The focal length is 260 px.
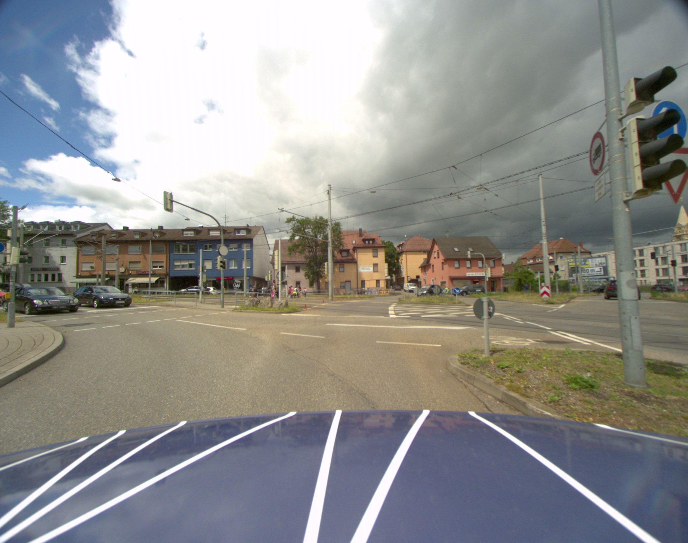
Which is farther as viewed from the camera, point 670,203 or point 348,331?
point 348,331

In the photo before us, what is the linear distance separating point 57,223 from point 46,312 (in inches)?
1945

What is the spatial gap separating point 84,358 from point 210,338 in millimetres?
2805

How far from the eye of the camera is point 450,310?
15.3 m

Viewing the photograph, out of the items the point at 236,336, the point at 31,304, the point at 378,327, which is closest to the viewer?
the point at 236,336

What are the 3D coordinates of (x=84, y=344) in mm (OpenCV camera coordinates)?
(-7401, 2080, 7177)

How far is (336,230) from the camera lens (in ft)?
135

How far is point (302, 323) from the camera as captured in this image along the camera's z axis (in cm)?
1018

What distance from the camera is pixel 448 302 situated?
1705cm

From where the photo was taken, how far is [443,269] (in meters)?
48.7

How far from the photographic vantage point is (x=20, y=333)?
27.4 feet

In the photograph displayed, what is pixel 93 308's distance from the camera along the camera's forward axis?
16.7 metres

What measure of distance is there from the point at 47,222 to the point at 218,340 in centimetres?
6226

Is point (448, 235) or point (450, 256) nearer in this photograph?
point (450, 256)

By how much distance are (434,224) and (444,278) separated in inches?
1386

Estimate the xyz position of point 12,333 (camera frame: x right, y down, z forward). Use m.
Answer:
(-11.06, 2.06, 8.37)

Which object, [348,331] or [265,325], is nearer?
[348,331]

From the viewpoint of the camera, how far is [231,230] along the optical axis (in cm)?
4870

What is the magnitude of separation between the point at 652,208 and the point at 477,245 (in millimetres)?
51772

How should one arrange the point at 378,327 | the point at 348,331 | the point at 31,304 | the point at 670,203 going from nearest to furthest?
the point at 670,203 < the point at 348,331 < the point at 378,327 < the point at 31,304

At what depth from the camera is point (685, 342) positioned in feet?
22.5

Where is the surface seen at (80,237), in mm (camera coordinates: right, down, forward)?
(-45408, -5742, 44148)

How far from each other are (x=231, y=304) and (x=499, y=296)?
25.9 metres
